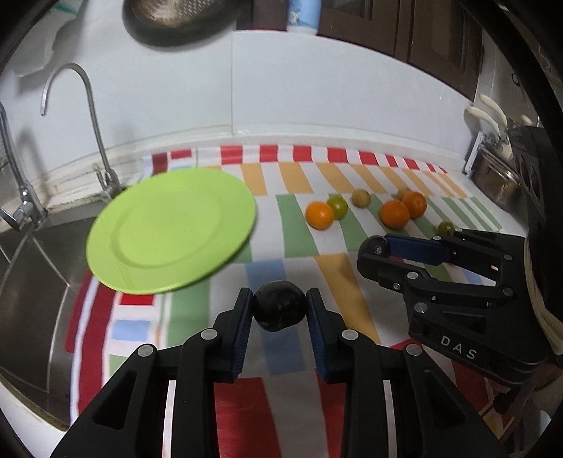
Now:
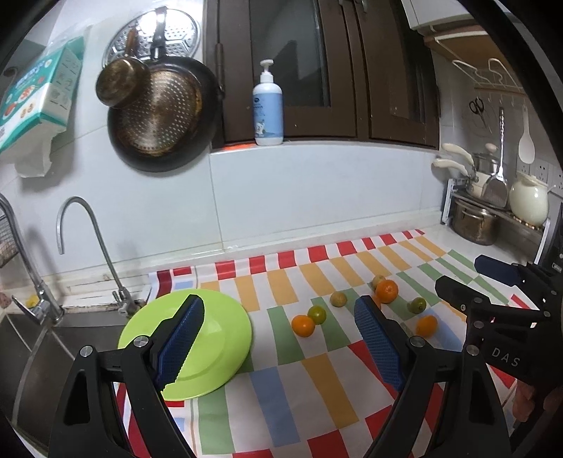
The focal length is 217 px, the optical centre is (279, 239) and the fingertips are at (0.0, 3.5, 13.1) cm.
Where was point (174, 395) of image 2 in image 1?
[141, 285]
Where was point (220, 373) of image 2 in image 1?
[206, 258]
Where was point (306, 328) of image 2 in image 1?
[324, 218]
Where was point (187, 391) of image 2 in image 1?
[159, 280]
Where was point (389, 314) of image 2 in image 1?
[413, 230]
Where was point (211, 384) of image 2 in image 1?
[192, 271]
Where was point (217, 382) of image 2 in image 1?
[200, 269]
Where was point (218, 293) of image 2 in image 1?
[219, 172]
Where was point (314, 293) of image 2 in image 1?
[332, 189]
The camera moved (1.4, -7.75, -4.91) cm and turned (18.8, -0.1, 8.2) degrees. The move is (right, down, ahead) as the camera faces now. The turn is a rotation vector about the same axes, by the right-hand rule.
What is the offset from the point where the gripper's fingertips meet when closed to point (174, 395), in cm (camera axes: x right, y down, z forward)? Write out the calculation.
Match in image 1: (141, 285)
Lens distortion: too large to triangulate
Estimated depth ≈ 18.5 cm
Right of the camera ≈ -12.4 cm
Down from the camera ≈ 18.4 cm
From the fingertips = (right, down, depth) − fingertips = (-12.4, 18.4, 18.5) − (0.0, 3.5, 13.1) = (-12.4, 14.9, 5.4) cm
Between the fingers? no
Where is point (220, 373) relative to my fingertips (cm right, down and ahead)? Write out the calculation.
Match in image 1: (206, 258)
Lens distortion: too large to triangulate
Estimated depth ≈ 22.4 cm
Right of the camera ≈ -7.3 cm
Down from the camera ≈ 16.6 cm
From the fingertips = (right, down, depth) − fingertips = (-7.3, 16.6, 22.4) − (0.0, 3.5, 13.1) = (-7.3, 13.1, 9.3) cm
Between the fingers? no
